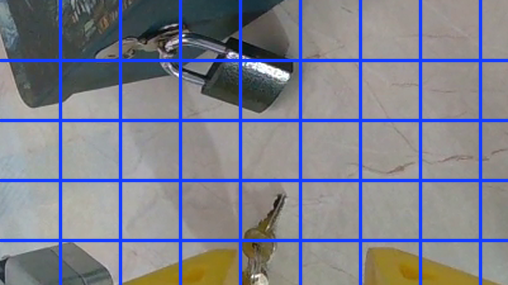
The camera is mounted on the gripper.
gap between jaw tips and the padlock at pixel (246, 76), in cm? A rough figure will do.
11 centimetres
